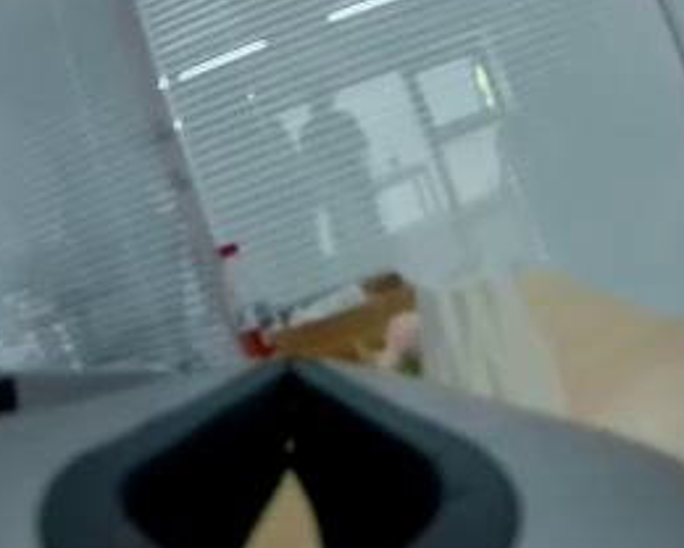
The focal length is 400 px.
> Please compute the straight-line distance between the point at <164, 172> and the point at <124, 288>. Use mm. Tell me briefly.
Around 249 mm.
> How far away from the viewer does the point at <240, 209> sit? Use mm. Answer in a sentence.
It's about 706 mm away.
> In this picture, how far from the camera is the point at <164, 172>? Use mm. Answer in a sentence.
The depth is 676 mm.
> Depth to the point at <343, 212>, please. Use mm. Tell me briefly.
721 mm.
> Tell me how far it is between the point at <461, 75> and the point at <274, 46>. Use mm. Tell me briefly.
Approximately 359 mm.
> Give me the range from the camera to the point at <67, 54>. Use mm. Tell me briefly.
Around 603 mm.
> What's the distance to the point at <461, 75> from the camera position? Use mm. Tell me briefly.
Roughly 675 mm.
